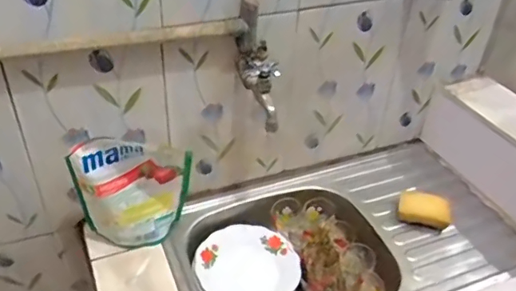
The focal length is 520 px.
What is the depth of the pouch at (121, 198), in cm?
92.2
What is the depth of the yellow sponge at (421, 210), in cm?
108.5
